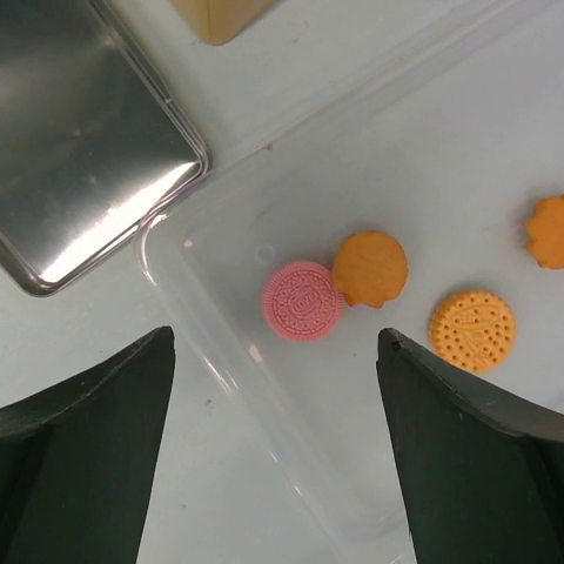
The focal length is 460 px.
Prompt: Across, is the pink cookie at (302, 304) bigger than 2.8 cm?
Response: Yes

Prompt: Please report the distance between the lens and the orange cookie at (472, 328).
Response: 25.8 cm

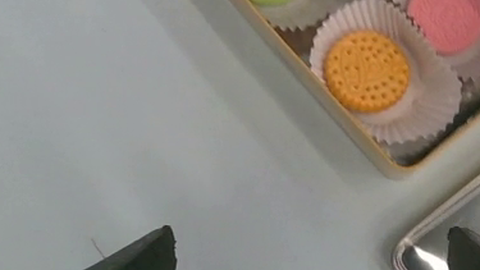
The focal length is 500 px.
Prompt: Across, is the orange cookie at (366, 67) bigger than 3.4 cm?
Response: Yes

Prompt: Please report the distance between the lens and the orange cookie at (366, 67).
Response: 27.4 cm

